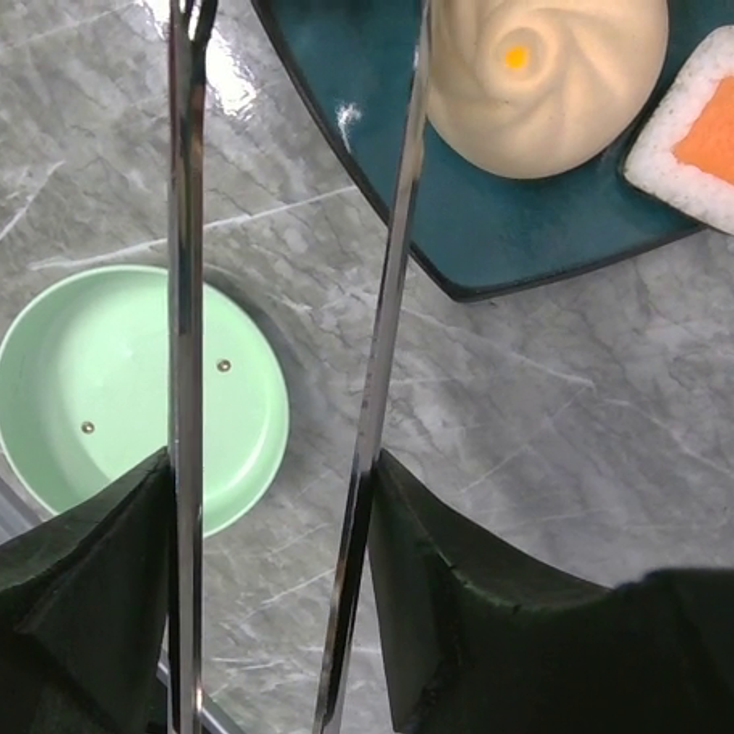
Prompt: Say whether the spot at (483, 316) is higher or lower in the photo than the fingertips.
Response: Higher.

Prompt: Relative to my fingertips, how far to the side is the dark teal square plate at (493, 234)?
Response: Right by 65 millimeters.

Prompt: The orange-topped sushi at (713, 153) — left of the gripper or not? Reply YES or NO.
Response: NO.

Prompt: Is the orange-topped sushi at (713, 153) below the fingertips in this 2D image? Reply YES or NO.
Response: NO.

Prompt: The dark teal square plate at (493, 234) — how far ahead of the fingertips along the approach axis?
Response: 77 millimeters.

